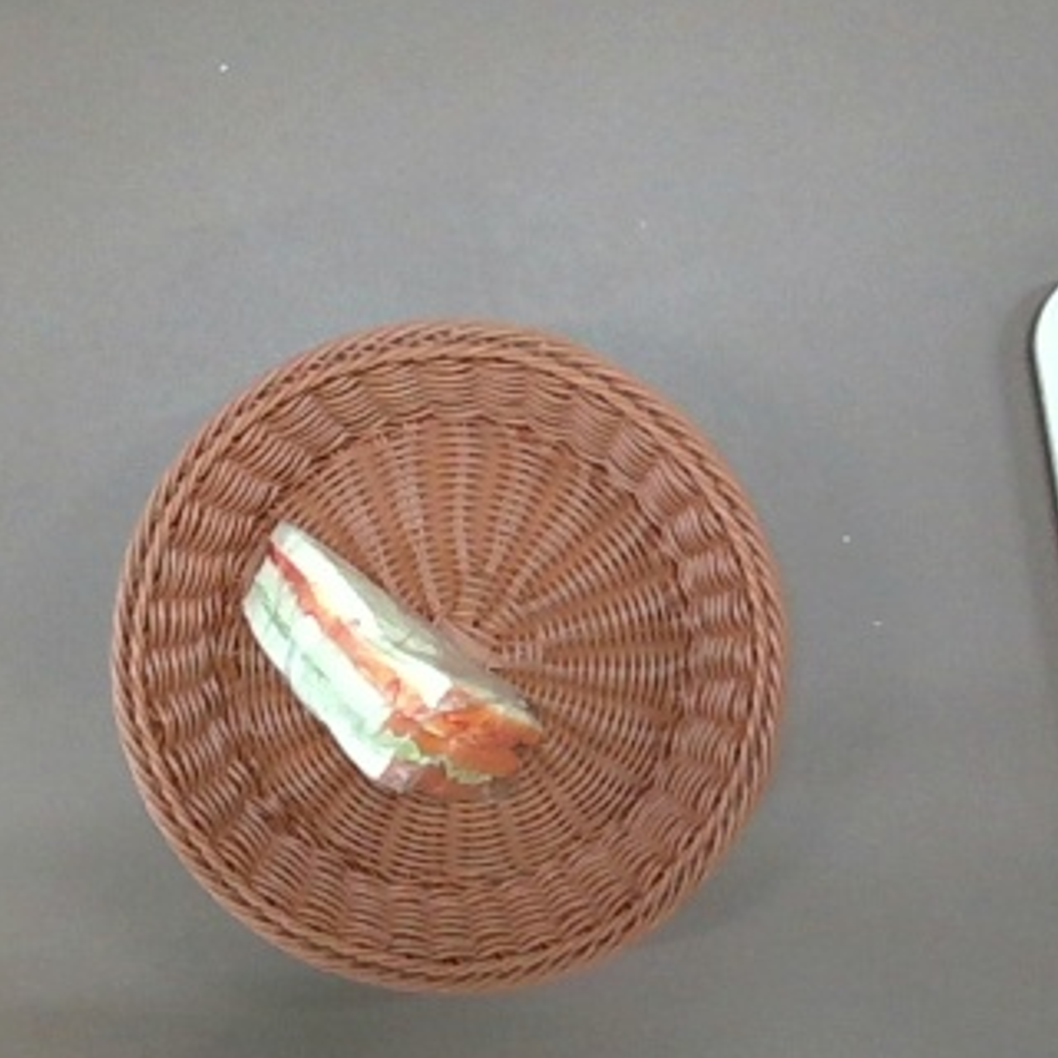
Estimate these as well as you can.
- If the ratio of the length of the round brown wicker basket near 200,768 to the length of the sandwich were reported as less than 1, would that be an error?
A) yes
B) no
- A
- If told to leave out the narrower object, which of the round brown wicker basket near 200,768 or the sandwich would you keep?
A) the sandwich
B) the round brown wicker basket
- B
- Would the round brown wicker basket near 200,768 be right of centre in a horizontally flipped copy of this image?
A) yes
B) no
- A
